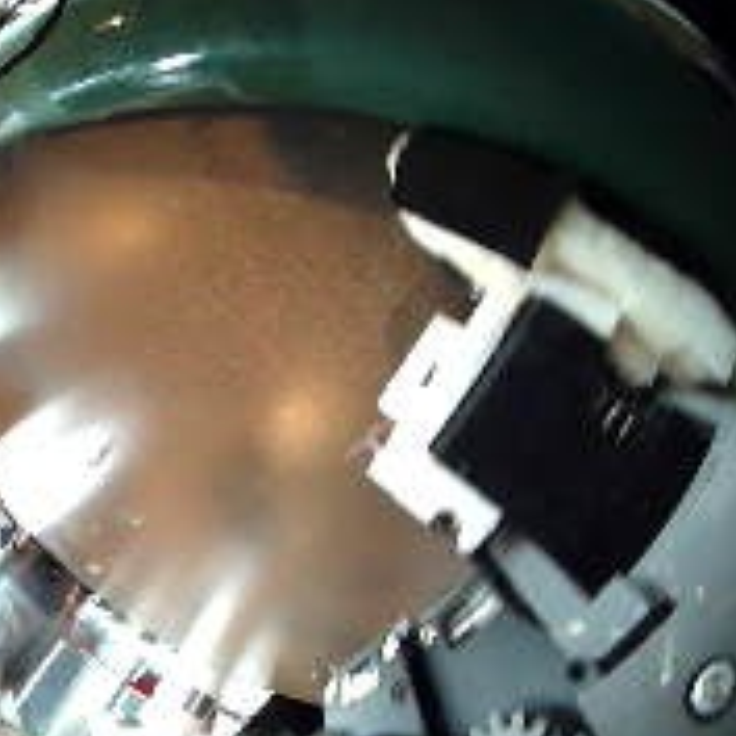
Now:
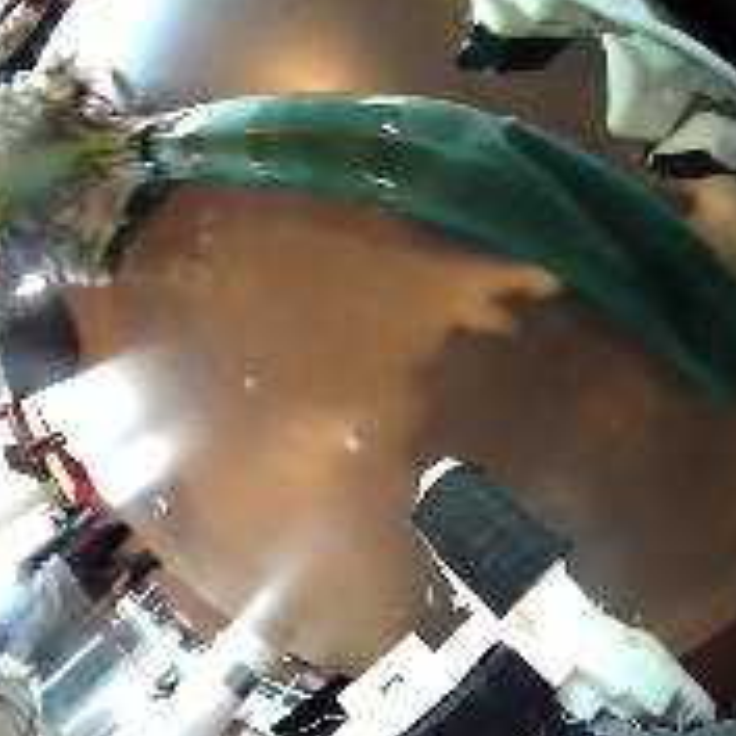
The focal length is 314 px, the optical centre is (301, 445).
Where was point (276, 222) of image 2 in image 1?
[119, 414]
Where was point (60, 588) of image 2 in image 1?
[15, 610]
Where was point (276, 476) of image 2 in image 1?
[183, 589]
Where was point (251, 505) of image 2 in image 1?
[170, 596]
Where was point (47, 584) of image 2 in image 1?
[3, 608]
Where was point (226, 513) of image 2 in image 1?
[151, 594]
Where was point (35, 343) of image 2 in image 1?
out of view
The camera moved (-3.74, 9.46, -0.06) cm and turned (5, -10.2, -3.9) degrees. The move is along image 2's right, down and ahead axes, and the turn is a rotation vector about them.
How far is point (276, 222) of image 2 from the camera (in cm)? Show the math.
Match in image 1: (119, 414)
Lens distortion: too large to triangulate
Depth by eye ≈ 12.3 cm
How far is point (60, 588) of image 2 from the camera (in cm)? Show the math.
Match in image 1: (15, 610)
Lens distortion: too large to triangulate
Depth by eye ≈ 110.3 cm
